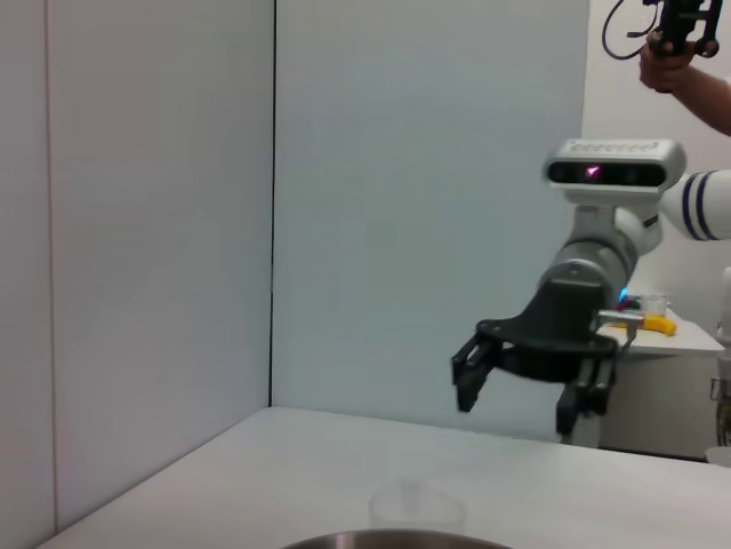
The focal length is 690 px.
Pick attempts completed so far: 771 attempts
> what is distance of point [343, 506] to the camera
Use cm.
67.7
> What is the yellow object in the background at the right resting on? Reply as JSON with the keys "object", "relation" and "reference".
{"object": "yellow object", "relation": "on", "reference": "white background table"}
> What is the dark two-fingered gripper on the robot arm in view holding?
Nothing, it's empty
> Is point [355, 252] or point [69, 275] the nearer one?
point [69, 275]
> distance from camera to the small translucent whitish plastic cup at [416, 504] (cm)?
64.3
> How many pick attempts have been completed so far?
771 attempts
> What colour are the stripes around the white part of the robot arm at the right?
Dark blue
